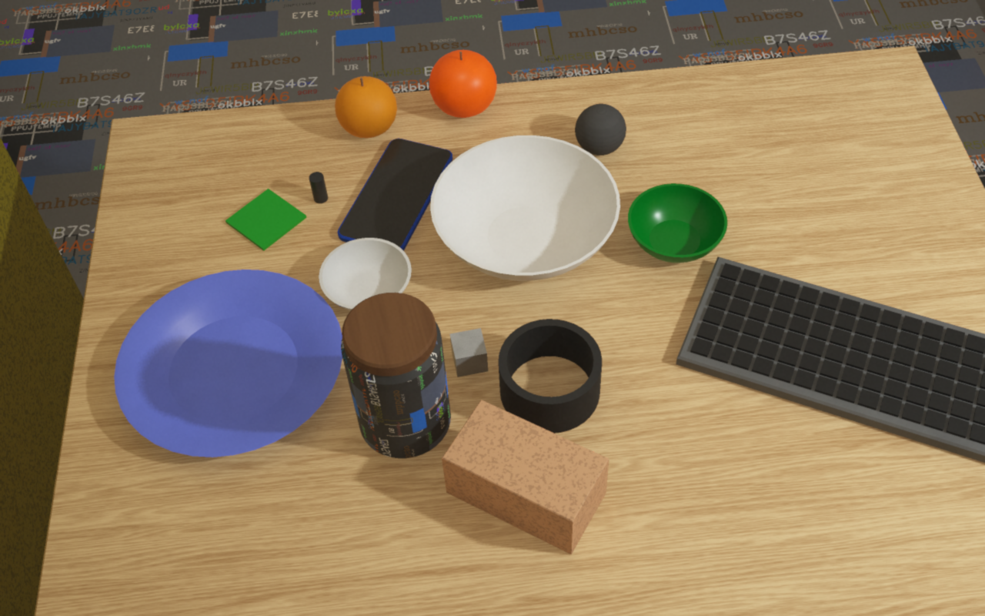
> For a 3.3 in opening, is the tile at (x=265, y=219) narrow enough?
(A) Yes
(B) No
(A) Yes
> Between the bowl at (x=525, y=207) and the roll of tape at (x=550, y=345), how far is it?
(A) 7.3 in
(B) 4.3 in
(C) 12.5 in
(A) 7.3 in
